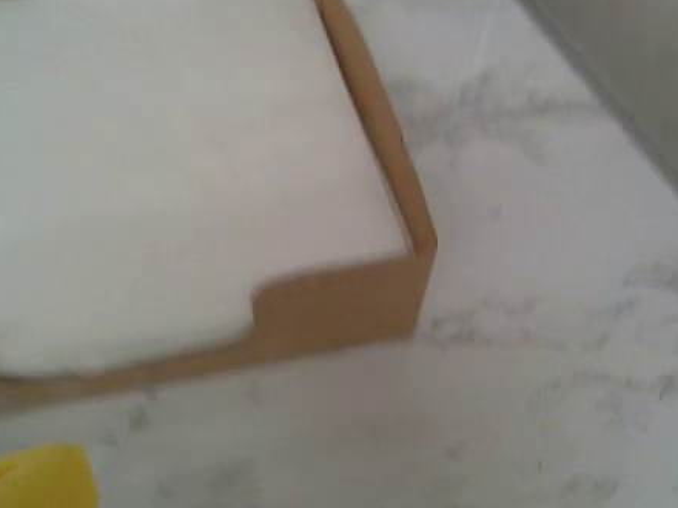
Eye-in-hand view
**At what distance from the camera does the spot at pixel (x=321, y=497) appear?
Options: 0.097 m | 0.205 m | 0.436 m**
0.205 m

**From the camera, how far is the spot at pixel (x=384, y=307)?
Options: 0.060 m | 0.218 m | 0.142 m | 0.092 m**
0.218 m

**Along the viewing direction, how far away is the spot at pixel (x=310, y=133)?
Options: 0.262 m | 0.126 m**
0.262 m

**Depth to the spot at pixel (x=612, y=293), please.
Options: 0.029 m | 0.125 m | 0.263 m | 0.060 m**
0.263 m

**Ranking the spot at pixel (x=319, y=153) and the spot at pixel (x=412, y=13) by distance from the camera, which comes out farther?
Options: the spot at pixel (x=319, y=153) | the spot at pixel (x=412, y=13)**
the spot at pixel (x=412, y=13)

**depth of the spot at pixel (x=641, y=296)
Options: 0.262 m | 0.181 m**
0.262 m

